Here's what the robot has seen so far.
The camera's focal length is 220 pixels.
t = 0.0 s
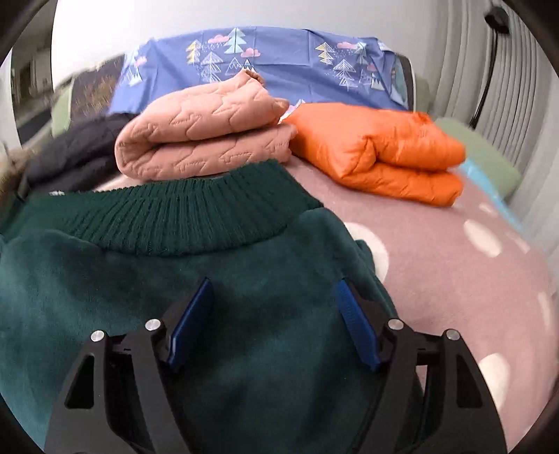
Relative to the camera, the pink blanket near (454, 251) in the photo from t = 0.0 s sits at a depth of 0.17 m.
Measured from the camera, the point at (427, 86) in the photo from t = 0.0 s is 0.76 m away.
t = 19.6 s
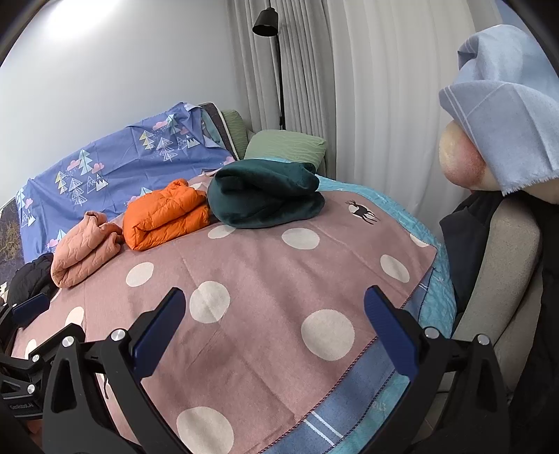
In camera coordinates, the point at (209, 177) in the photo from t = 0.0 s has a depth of 0.24 m.
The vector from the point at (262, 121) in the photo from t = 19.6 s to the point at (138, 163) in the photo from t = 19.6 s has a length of 0.83 m.
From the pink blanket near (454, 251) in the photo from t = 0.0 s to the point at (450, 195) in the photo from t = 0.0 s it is 0.11 m.
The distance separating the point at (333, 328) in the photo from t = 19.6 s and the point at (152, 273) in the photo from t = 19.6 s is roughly 0.33 m.
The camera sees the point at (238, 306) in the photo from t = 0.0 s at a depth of 0.11 m.
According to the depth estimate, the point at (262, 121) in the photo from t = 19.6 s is 1.28 m from the camera.
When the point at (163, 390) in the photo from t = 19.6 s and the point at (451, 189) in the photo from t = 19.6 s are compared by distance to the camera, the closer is the point at (163, 390) in the photo from t = 19.6 s.
